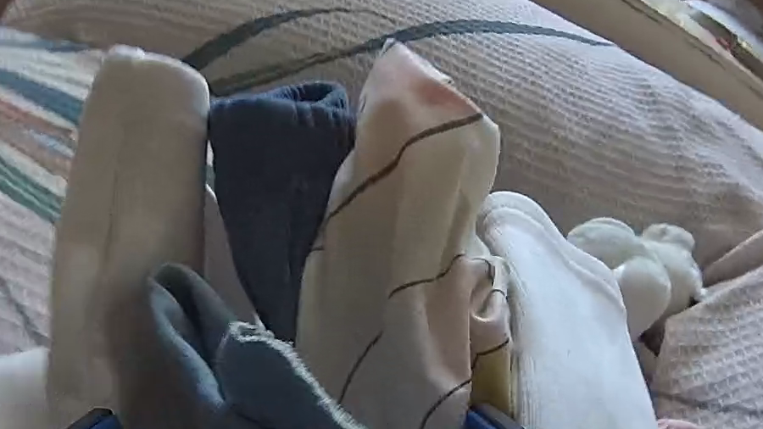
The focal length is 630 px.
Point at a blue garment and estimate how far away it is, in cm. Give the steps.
Position in the image: (280, 147)
Edge pixels: (277, 89), (299, 293)
Size in the image = √((299 − 277)² + (293 − 89)²) = 205 px
Actual size ≈ 5.9 cm
Distance = focal length × actual size ÷ size in the image = 630 × 5.9 ÷ 205 = 18.1 cm
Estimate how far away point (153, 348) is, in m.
0.146
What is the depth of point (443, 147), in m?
0.154
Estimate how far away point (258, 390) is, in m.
0.116
